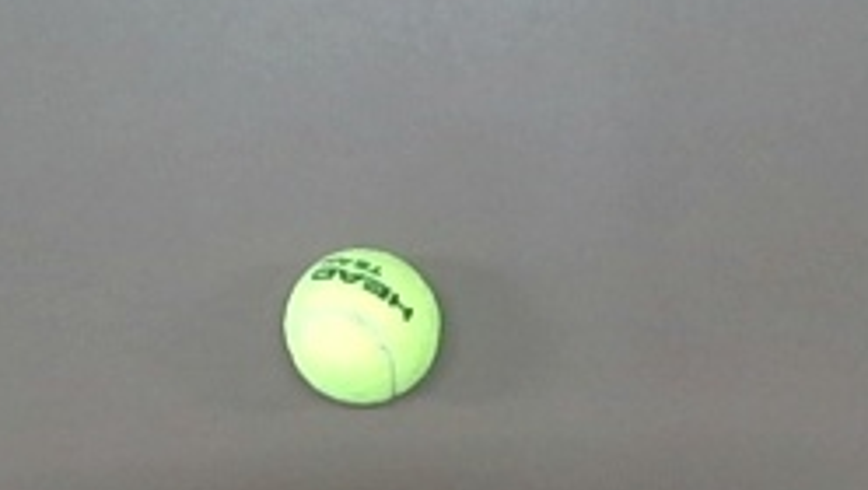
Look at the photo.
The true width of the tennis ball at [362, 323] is 6.5cm.
